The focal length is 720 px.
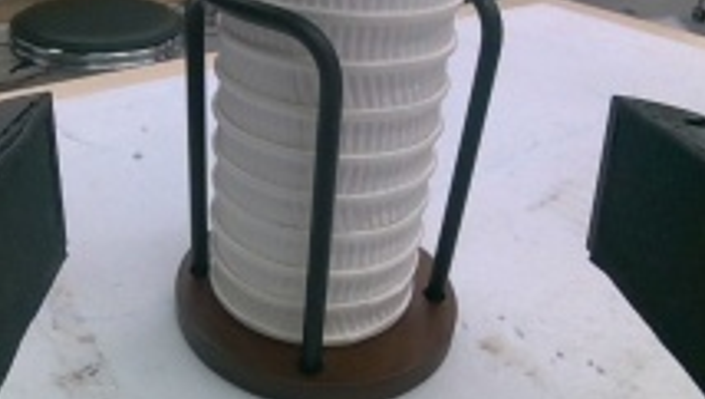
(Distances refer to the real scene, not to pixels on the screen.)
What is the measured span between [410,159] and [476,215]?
5.47 inches

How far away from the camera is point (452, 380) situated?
10.33 inches

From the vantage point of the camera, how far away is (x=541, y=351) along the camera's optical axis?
0.924 feet

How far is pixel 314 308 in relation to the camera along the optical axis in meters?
0.228

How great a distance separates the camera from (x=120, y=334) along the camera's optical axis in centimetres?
25.7

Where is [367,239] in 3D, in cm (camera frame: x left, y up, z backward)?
(-0.4, -1.2, -23.6)

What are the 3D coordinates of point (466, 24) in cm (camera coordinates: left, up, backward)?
(-10.2, 16.1, -65.9)

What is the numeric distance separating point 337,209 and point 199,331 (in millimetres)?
70

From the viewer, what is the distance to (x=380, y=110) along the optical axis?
8.31 inches

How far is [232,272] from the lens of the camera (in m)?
0.248

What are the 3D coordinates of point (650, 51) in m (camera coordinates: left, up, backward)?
(-0.253, 0.129, -0.638)

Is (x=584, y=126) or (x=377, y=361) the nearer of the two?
(x=377, y=361)

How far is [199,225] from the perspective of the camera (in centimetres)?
26.2

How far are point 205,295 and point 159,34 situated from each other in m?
1.008

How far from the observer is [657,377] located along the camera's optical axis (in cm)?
27.8

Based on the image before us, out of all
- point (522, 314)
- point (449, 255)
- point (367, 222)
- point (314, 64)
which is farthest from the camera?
point (522, 314)

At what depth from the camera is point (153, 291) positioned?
0.920 feet

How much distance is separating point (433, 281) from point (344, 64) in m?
0.110

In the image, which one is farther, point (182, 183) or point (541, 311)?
point (182, 183)

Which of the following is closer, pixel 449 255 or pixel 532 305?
pixel 449 255

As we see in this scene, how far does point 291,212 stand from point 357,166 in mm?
26

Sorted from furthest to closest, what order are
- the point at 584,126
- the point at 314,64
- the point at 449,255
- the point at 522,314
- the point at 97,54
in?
1. the point at 97,54
2. the point at 584,126
3. the point at 522,314
4. the point at 449,255
5. the point at 314,64
